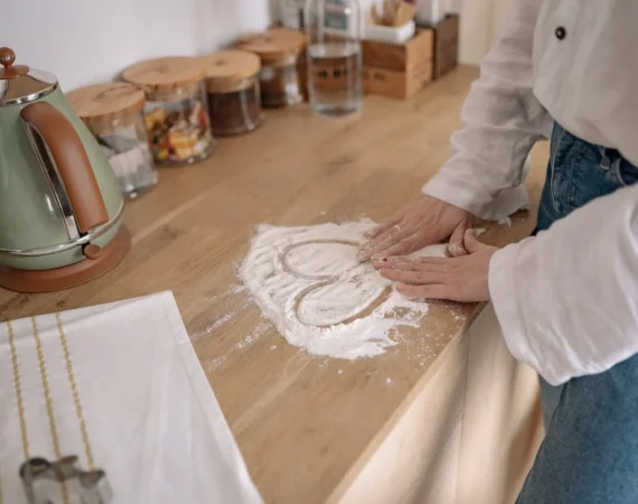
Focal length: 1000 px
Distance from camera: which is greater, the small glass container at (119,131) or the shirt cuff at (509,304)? the small glass container
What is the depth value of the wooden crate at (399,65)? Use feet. about 5.0 ft
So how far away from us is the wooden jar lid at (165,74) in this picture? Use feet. about 4.4 ft
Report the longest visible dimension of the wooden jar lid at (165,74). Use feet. about 0.4 ft
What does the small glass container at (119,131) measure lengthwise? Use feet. about 0.5 ft
